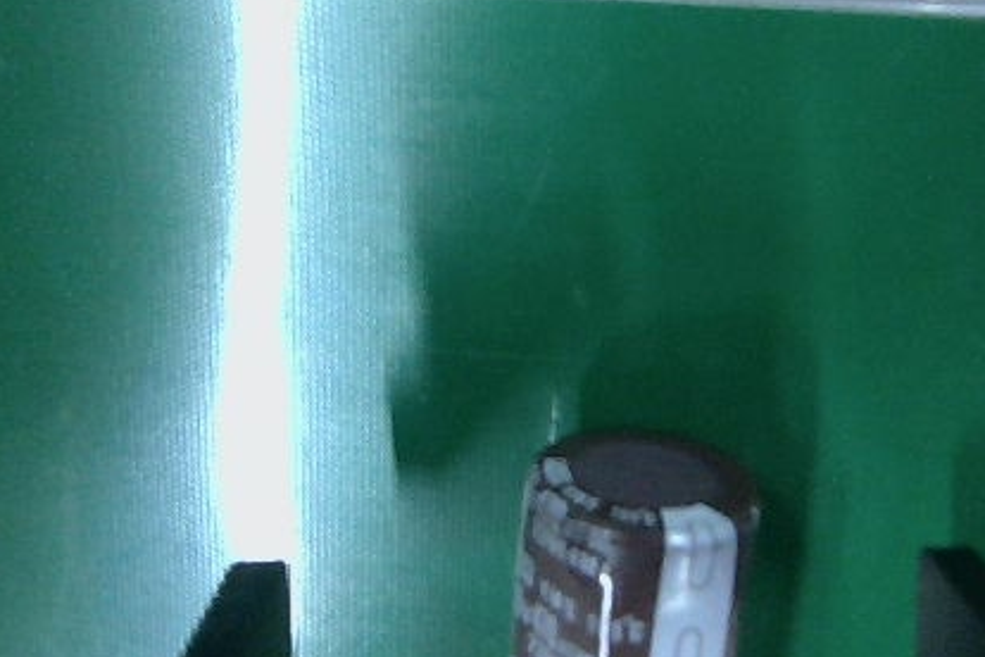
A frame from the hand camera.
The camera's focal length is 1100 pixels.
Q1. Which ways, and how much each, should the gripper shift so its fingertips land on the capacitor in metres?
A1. Right 0.003 m, up 0.021 m, back 0.027 m

